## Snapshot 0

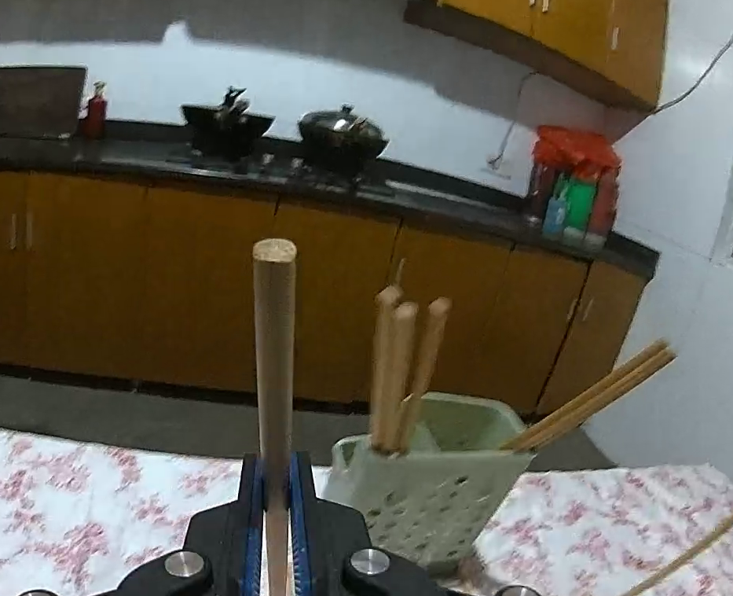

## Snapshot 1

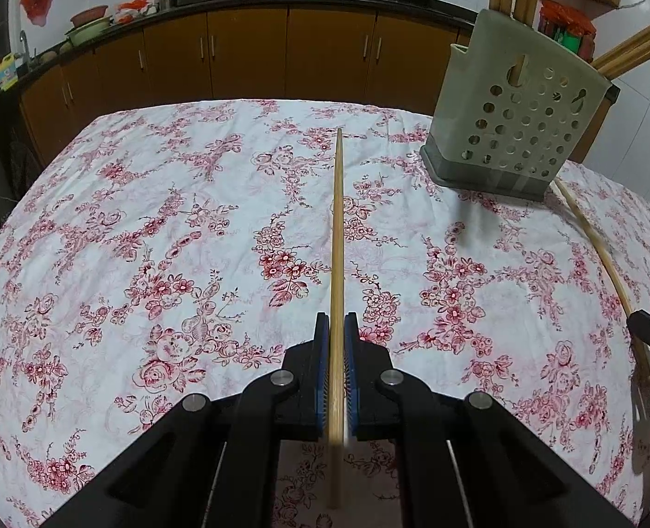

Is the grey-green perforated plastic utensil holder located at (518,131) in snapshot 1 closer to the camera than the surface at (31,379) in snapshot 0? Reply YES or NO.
YES
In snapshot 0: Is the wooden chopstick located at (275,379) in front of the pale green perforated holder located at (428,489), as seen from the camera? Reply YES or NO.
YES
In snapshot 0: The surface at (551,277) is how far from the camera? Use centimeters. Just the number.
167.4
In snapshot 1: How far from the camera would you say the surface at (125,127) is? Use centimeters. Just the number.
24.5
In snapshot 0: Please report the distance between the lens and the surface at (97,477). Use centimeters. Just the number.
34.1
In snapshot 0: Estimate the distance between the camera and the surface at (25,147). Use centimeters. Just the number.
122.6
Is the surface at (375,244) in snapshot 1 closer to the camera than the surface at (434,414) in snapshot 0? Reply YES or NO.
YES
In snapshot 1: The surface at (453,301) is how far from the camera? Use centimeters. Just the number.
14.2
